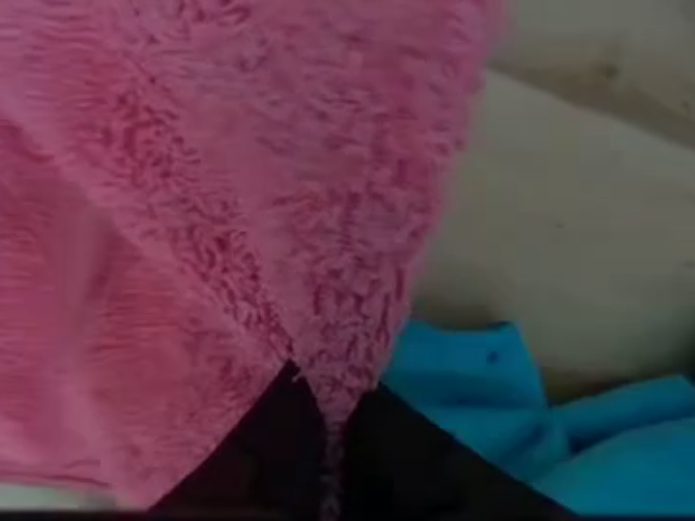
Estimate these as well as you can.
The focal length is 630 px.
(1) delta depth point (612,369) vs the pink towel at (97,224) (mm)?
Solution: 46 mm.
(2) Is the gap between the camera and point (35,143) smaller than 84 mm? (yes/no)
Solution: No.
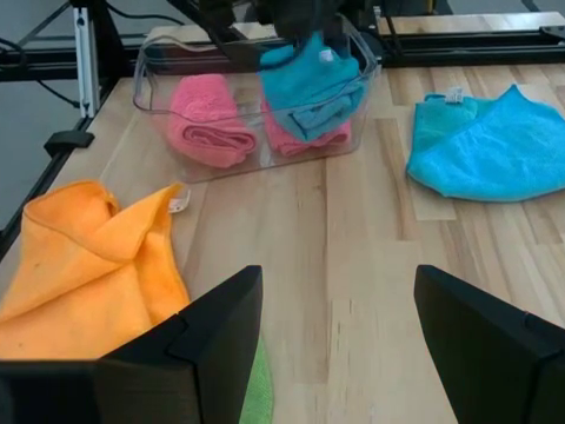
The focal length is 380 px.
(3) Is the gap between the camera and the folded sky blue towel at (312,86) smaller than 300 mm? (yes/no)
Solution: No.
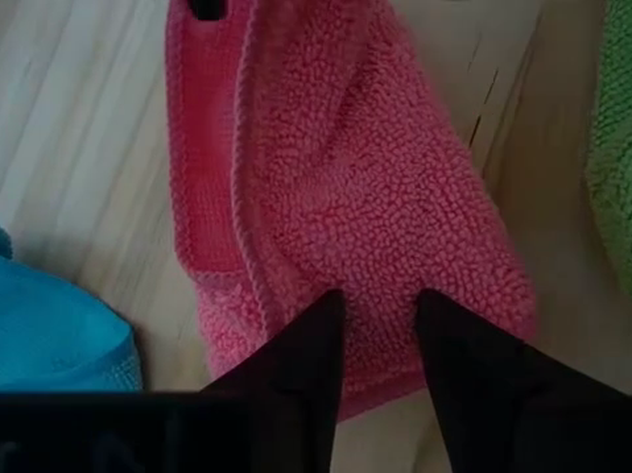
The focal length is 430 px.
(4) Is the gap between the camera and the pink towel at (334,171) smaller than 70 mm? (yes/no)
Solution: No.
